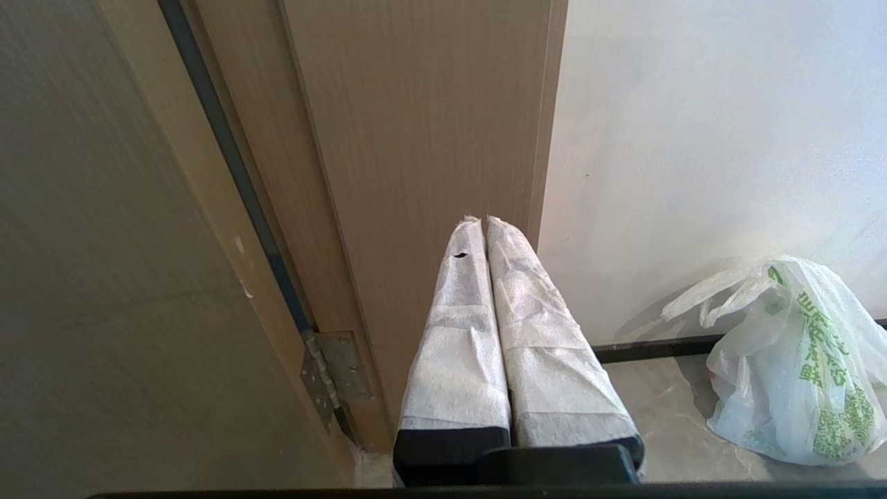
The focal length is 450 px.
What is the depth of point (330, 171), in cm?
37.3
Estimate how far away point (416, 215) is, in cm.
40.7
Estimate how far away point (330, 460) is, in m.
0.596
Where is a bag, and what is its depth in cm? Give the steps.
Position in the image: (795, 364)
Opposite edges: (749, 267), (833, 465)
Span in pixels = √((833 − 749)² + (465 − 267)²) = 215 px
Physical span ≈ 31.5 cm
Depth = focal length × physical span ÷ span in pixels = 450 × 31.5 ÷ 215 = 65.9 cm
